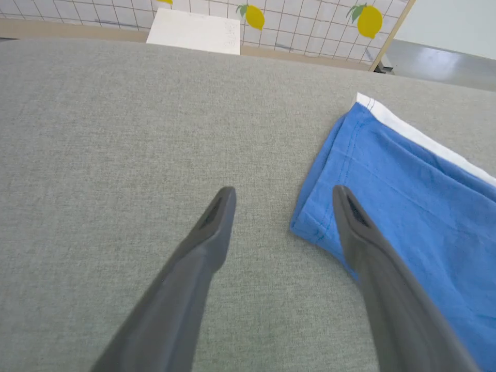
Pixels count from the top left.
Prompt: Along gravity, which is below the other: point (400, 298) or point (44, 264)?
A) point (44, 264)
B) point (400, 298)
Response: A

